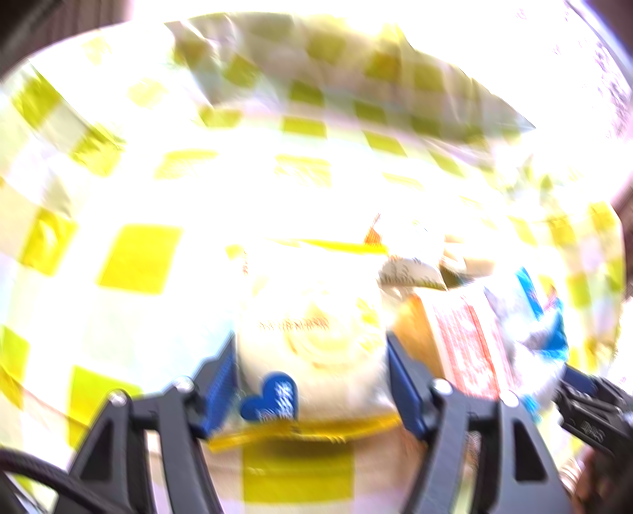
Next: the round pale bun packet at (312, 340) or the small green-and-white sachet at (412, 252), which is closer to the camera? The round pale bun packet.
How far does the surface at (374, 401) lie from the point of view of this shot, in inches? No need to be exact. Roughly 3 in.
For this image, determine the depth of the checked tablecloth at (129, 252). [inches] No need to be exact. Roughly 5 in.
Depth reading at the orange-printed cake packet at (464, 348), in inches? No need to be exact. Roughly 4 in.
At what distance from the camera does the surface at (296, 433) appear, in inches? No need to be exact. Roughly 3 in.
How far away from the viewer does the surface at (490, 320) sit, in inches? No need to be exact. Roughly 4 in.
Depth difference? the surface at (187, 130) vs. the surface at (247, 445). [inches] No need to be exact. Roughly 6 in.
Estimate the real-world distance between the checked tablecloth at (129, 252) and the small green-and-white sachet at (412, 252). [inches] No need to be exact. Roughly 7 in.
